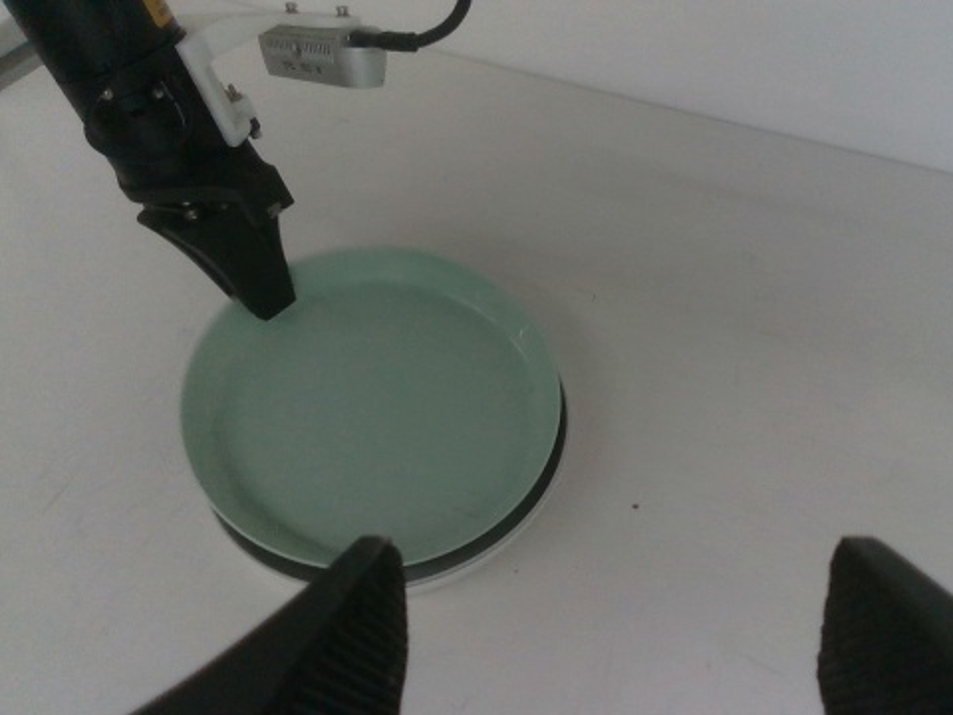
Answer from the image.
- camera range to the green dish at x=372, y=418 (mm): 485
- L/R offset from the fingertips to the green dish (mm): left by 114
